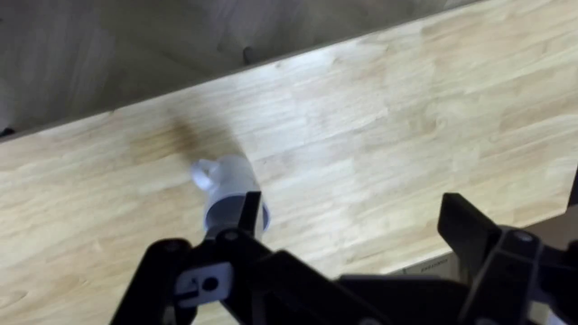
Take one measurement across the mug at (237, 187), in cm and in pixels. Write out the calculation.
Physical size ≈ 6.6 cm
Endpoints: (207, 195), (257, 183)
Size in the image = sqrt((257 - 207)^2 + (195 - 183)^2) = 51 px
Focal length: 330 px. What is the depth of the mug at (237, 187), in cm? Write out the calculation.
Distance from the camera = focal length * physical size / size in the image = 330 * 6.6 / 51 = 42.7 cm
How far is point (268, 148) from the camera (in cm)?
52.0
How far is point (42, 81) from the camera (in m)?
1.033
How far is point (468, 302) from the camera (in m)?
0.076
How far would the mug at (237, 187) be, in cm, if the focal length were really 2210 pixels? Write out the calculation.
Distance from the camera = focal length * physical size / size in the image = 2210 * 6.6 / 51 = 286.0 cm
